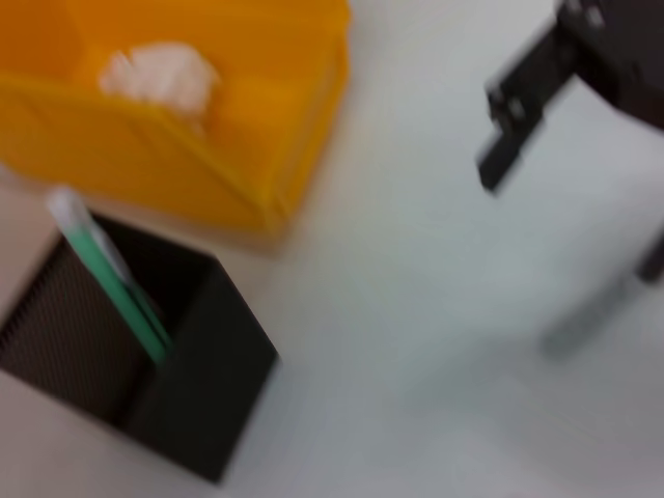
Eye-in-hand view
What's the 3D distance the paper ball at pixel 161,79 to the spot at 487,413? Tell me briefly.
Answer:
Estimated: 26.2 cm.
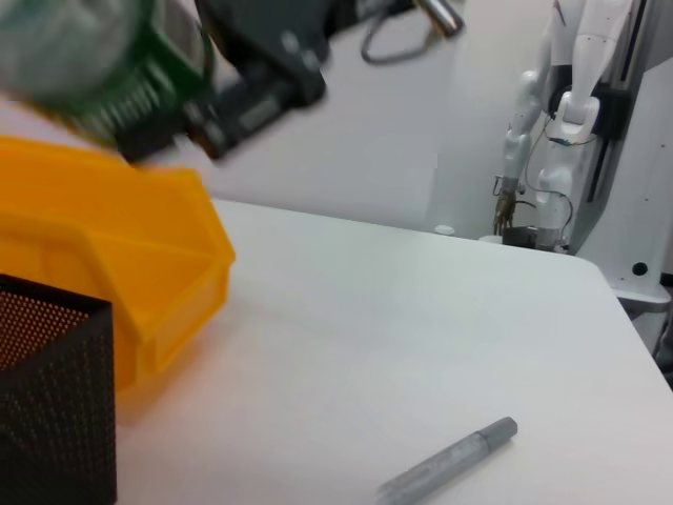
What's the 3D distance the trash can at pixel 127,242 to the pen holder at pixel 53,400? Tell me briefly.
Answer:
Estimated: 23.9 cm.
